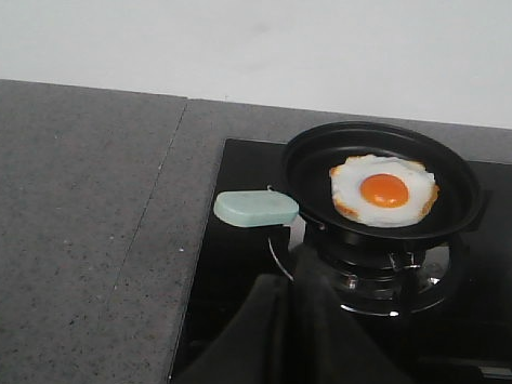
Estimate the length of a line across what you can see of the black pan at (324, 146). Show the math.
Physical size ≈ 15.7 cm
Edge pixels: (284, 180), (480, 191)
Size in pixels = √((480 - 284)² + (191 - 180)²) = 196 px
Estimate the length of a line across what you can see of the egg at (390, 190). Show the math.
Physical size ≈ 9.3 cm
Edge pixels: (331, 190), (438, 190)
Size in pixels = 438 - 331 = 107 px
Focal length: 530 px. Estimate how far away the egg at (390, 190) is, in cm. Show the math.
Distance from the camera = focal length · physical size / size in pixels = 530 · 9.3 / 107 = 46.1 cm
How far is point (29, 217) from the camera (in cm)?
48.2
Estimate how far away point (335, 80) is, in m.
0.687
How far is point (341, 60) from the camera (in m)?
0.670
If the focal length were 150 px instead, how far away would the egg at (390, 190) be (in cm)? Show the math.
Distance from the camera = focal length · physical size / size in pixels = 150 · 9.3 / 107 = 13.0 cm
